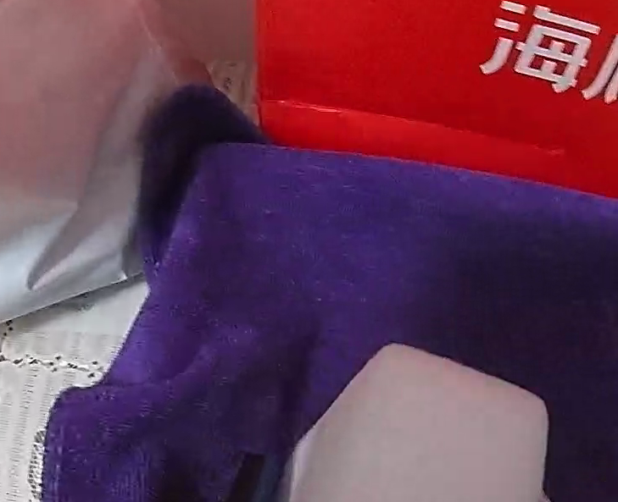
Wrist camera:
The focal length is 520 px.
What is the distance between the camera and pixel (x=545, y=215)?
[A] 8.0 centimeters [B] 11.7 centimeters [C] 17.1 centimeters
C
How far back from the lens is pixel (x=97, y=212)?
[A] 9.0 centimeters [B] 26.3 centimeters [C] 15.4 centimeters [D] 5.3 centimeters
C
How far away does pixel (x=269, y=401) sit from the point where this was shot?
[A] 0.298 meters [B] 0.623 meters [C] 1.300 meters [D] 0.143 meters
D
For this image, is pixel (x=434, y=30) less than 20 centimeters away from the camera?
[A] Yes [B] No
A
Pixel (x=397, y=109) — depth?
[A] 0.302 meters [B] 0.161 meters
B
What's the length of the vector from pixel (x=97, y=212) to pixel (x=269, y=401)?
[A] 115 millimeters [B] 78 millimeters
B
